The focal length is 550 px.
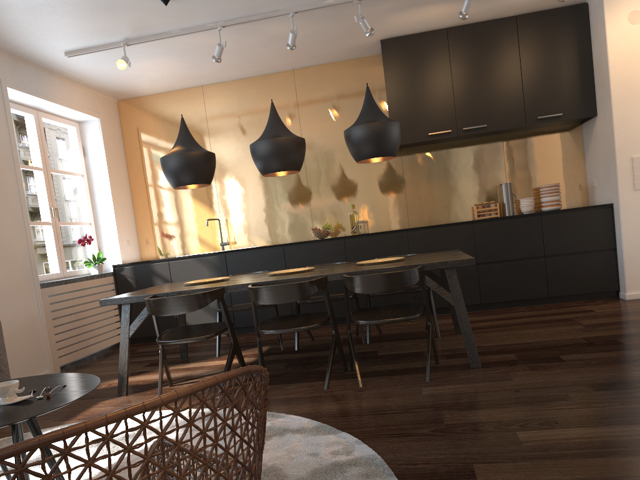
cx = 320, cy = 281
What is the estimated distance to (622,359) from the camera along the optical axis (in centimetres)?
321

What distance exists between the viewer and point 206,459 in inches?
36.5

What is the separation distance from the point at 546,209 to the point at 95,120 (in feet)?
16.1

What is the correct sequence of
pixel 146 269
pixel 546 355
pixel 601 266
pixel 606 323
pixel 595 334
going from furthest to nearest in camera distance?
pixel 146 269 > pixel 601 266 > pixel 606 323 > pixel 595 334 > pixel 546 355

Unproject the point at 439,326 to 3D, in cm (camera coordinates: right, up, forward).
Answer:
(106, -40, 489)

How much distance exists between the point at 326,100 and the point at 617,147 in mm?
2956

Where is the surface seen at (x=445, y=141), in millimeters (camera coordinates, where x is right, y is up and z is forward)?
(1343, 1501, 5925)

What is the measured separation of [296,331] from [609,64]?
150 inches

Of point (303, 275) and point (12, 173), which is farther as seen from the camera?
point (12, 173)

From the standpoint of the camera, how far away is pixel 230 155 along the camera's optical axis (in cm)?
635

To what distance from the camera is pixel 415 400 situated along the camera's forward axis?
2.92 m

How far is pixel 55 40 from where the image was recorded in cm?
456

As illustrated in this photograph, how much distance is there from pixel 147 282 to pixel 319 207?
2.05m

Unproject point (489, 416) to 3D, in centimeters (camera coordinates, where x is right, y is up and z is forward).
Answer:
(79, -63, 257)

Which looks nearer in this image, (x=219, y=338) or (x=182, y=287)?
(x=182, y=287)

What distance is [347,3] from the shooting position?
447cm

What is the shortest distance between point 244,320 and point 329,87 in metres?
2.71

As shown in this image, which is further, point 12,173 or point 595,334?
point 12,173

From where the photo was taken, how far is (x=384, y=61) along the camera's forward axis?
5.52 metres

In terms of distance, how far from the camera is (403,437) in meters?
2.44

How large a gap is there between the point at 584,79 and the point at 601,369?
134 inches

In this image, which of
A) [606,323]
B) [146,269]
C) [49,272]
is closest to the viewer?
[606,323]

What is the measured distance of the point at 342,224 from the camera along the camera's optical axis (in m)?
6.23
